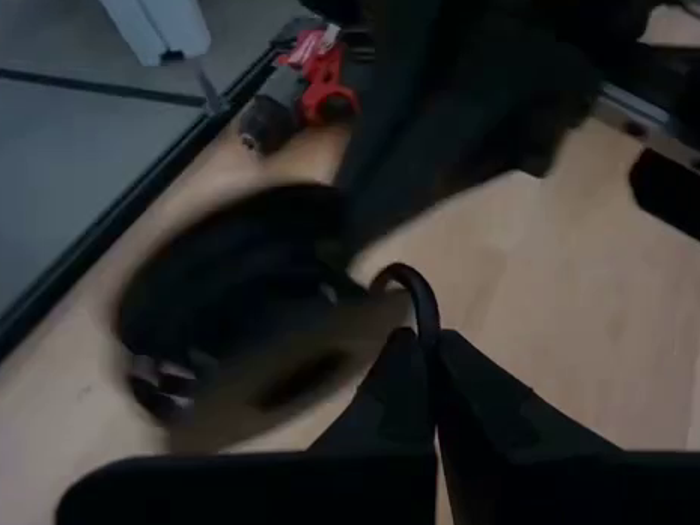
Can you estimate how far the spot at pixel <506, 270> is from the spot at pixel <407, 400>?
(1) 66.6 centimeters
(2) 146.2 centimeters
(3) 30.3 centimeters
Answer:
(3)
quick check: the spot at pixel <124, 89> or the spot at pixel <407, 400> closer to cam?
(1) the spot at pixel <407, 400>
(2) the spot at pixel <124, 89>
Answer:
(1)
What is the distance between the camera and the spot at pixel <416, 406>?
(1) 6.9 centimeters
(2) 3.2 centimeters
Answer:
(1)
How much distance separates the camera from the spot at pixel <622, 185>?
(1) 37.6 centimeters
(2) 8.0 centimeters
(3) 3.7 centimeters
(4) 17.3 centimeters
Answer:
(1)
